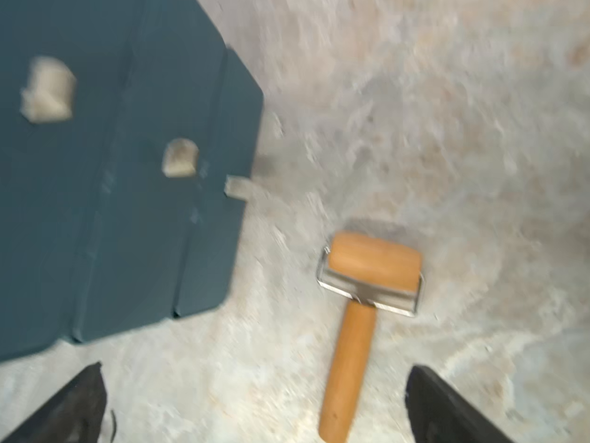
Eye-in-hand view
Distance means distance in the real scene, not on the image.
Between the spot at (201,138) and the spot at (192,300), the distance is 10.7 cm.
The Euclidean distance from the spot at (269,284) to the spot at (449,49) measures 22.6 cm.
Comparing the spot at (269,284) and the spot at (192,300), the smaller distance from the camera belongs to the spot at (192,300).
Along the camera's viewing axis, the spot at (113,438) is 29.6 cm out.
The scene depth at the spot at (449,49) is 25.3 cm.
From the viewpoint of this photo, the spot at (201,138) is 20.6 cm away.
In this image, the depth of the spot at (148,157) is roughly 16.5 cm.
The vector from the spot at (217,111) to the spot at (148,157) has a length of 7.3 cm.
